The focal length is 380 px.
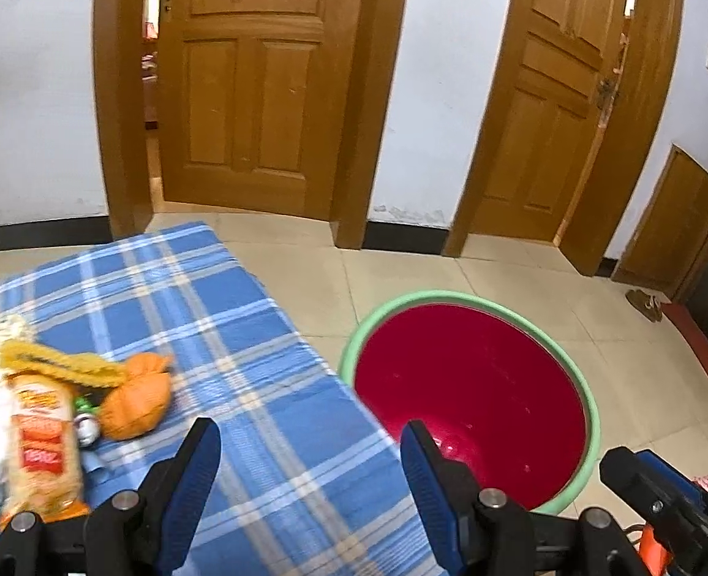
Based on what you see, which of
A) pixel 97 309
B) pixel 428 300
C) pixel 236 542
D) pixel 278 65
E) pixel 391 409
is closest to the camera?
pixel 236 542

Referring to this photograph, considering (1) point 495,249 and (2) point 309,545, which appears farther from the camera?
(1) point 495,249

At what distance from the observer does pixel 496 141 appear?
1283 mm

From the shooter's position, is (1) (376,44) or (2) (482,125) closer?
(1) (376,44)

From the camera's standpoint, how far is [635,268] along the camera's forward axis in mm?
1752

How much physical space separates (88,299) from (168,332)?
0.318 feet

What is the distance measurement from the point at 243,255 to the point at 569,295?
1448mm

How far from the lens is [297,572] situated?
151mm

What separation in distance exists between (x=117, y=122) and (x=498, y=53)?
131.5 centimetres

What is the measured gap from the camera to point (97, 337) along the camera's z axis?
246mm

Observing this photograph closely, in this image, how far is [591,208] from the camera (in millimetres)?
1682

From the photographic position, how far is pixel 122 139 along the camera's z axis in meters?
1.06

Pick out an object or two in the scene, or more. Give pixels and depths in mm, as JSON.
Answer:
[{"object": "desk", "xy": [258, 390], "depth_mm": 242}, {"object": "bin", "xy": [473, 316], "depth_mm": 392}, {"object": "crumpled wrapper", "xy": [139, 396], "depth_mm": 187}, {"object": "snack bag", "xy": [41, 451], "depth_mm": 127}, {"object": "plaid table", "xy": [258, 353], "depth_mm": 268}]

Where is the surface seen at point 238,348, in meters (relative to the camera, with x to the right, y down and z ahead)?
(-0.086, 0.044, 0.268)

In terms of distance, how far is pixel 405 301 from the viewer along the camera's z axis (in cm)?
36.5

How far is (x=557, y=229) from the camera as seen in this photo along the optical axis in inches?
76.21

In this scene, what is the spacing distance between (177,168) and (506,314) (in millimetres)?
1543

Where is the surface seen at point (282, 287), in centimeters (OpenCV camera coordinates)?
(-23.8, -0.4, 123.7)
